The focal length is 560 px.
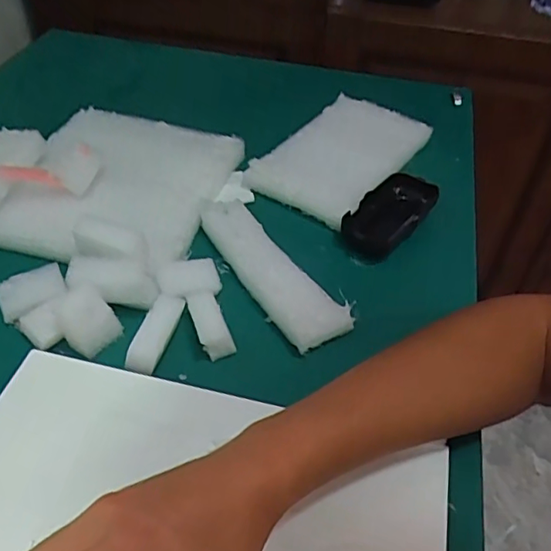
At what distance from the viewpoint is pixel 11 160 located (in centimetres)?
53.4

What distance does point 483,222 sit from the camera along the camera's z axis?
2.885 ft

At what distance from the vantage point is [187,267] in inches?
18.09

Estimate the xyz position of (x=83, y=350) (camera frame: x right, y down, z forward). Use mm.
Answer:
(-142, 56, 417)

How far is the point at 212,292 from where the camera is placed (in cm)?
45.1

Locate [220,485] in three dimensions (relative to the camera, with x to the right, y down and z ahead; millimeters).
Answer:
(-26, 100, 268)

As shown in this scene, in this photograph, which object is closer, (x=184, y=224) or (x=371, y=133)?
(x=184, y=224)

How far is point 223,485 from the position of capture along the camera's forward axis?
0.878ft

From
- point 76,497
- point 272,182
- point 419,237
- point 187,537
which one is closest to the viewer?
point 187,537

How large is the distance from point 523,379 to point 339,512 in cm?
13.9

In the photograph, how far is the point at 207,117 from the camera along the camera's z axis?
0.895 meters

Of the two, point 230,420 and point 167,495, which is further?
point 230,420

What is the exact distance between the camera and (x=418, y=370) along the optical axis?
33.8 centimetres

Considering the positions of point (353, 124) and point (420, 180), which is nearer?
point (420, 180)

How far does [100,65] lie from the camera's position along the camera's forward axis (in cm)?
89.7

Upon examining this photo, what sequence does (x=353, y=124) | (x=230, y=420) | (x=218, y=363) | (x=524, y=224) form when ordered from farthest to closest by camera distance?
(x=524, y=224), (x=353, y=124), (x=218, y=363), (x=230, y=420)

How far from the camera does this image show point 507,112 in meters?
0.713

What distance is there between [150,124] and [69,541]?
47.9cm

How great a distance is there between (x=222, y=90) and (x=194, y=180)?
356 millimetres

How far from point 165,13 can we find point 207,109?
0.678 ft

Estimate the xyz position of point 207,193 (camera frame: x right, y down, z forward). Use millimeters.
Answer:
(-66, -79, 542)

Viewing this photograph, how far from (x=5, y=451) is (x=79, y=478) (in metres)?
0.053

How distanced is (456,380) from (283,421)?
0.107m
